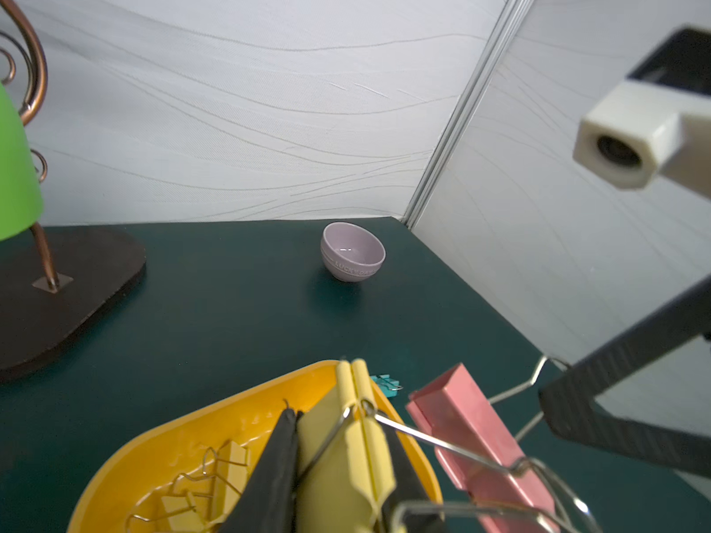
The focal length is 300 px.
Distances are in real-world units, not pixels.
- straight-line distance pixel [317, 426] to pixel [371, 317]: 16.0 in
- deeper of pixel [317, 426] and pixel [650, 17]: Pixel [650, 17]
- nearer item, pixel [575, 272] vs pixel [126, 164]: Pixel [126, 164]
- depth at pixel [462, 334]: 21.2 in
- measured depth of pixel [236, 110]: 17.2 in
